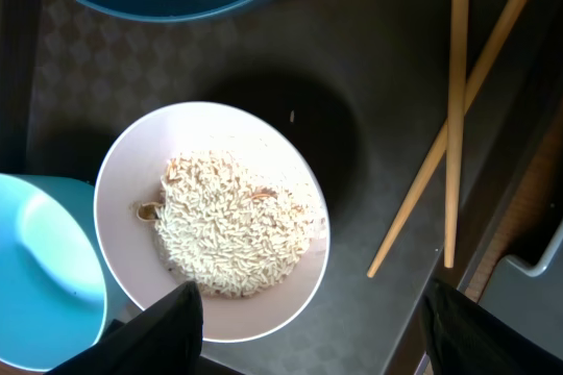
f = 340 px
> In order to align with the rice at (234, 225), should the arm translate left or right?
Left.
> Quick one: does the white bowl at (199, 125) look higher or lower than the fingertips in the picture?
Higher.
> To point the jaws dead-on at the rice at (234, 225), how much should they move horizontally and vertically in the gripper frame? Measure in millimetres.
42 mm left / 29 mm down.
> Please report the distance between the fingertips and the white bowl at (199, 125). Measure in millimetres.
Approximately 120 mm.
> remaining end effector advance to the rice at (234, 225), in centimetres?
Approximately 9.3 cm.
